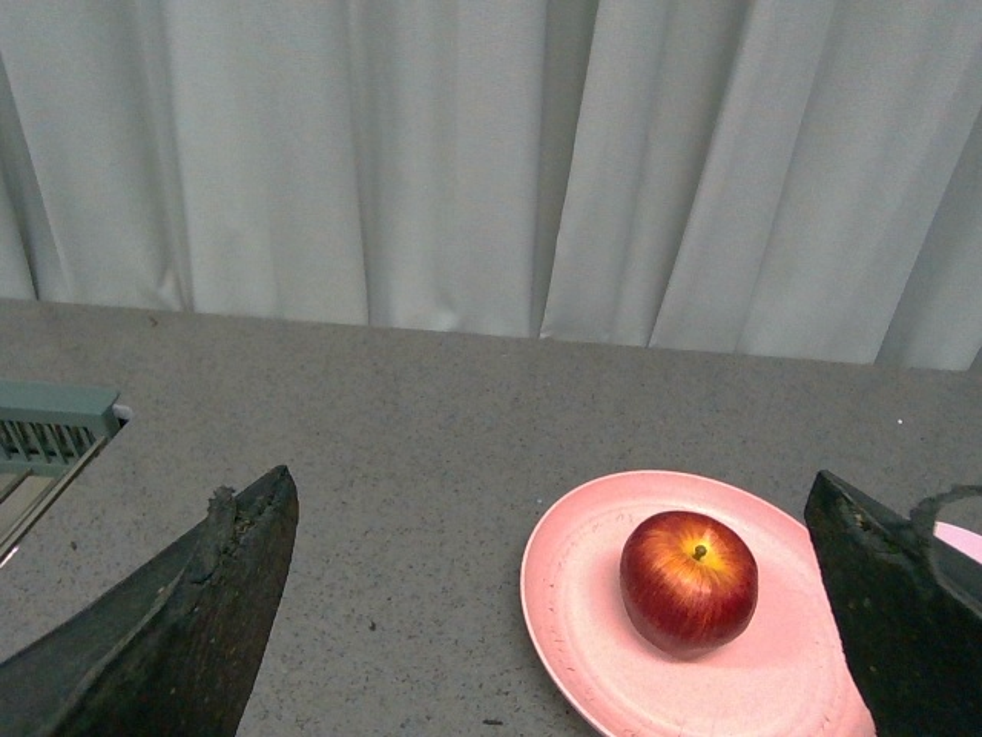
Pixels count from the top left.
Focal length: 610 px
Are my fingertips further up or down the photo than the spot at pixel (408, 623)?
up
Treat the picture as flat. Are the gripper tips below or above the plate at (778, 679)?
above
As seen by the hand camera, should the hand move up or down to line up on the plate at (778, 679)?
down
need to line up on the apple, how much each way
right 10.3 cm / down 20.3 cm
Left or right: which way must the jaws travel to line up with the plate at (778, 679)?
right
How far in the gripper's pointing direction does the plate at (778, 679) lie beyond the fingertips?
15.0 cm
